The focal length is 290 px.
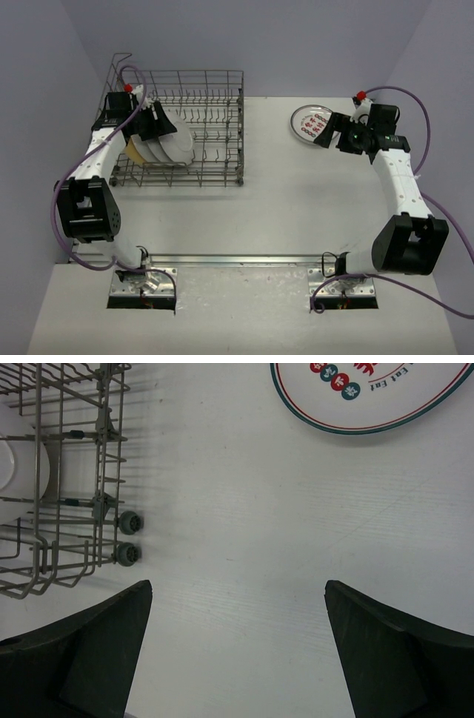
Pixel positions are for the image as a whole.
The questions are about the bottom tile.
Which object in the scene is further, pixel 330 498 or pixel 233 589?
pixel 233 589

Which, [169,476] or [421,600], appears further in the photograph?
[169,476]

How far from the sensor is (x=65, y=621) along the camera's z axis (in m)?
0.09

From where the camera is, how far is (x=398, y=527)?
30.1 centimetres

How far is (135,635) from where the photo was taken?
0.12m

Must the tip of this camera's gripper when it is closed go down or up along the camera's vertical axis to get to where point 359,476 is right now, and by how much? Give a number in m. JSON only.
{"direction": "up", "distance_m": 0.094}

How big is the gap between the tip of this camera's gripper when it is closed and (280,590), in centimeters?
21.4

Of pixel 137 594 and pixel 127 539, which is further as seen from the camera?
pixel 127 539

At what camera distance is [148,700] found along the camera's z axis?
44.0cm

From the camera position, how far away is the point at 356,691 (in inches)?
4.38

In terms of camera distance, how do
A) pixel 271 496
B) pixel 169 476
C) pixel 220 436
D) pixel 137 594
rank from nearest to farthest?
pixel 137 594 < pixel 271 496 < pixel 220 436 < pixel 169 476

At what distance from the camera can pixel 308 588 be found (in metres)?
0.34

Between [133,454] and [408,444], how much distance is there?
1.208ft

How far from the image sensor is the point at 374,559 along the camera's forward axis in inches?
12.25

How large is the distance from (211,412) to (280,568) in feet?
0.74

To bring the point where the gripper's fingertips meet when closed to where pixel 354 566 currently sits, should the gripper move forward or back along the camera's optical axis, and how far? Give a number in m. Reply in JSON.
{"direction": "forward", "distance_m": 0.171}

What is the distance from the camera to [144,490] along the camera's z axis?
1.432 feet

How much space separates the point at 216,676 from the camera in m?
0.39

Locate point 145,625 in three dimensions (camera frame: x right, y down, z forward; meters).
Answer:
(-0.046, 0.040, 0.141)

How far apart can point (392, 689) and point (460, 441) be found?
0.961 ft

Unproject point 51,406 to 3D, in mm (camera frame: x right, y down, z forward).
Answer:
(-330, -238, 502)

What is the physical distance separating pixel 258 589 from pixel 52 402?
0.48 m

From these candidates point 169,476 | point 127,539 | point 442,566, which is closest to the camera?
point 442,566

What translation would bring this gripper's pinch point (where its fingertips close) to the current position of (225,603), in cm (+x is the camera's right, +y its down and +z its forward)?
(-1.8, 5.7, 23.6)

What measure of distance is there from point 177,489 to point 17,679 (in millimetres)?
369

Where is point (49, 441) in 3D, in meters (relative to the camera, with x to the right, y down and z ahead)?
(-0.343, -0.182, 0.516)

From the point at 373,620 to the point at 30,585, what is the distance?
13.42 inches
